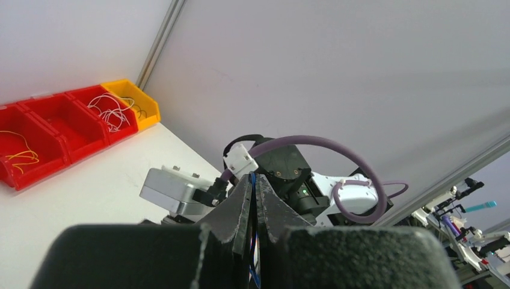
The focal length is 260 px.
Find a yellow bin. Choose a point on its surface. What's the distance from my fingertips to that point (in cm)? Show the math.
Where the fingertips would meet: pixel (256, 179), depth ≈ 14.9 cm
Yellow bin: pixel (122, 87), depth ≈ 88.4 cm
Ahead = object depth − fingertip depth = 88.4 − 14.9 = 73.5 cm
Right of the fingertips ≈ -46.2 cm
Down from the fingertips ≈ -22.0 cm
Total distance = √(ahead² + right² + down²) = √(73.5² + (-46.2)² + (-22.0)²) = 89.6 cm
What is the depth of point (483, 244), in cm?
225.7
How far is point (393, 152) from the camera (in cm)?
83.2
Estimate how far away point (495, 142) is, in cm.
74.6
